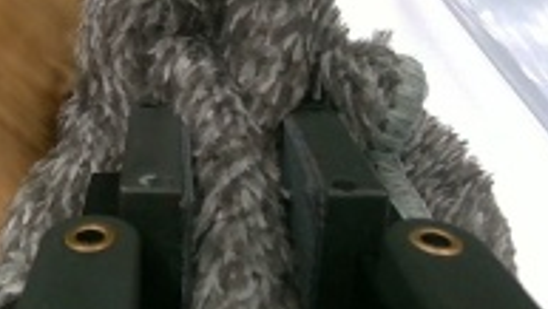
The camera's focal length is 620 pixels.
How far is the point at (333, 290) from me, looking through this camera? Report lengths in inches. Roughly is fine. 3 in
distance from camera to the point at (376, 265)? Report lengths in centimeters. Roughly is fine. 7 cm
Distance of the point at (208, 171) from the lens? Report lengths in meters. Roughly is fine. 0.08 m
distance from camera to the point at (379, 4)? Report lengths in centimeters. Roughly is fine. 32 cm
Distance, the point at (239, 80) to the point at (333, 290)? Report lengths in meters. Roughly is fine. 0.03 m
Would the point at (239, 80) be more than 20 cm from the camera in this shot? nope
